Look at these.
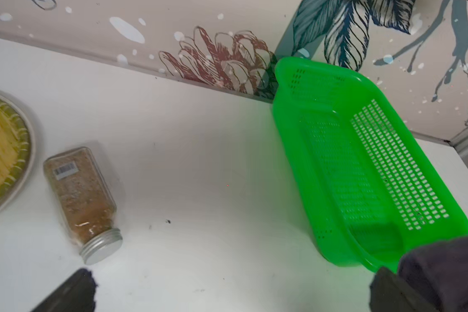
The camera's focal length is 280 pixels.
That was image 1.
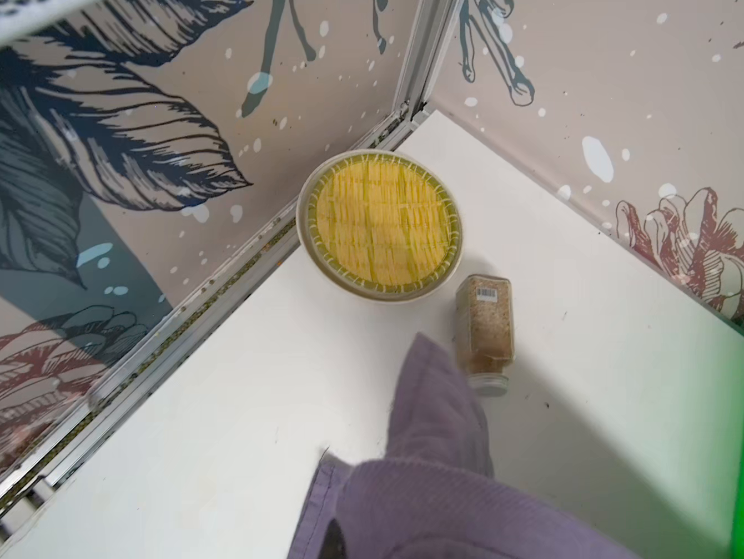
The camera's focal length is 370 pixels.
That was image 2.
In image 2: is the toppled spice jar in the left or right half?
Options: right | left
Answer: right
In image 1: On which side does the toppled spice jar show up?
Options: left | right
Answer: left
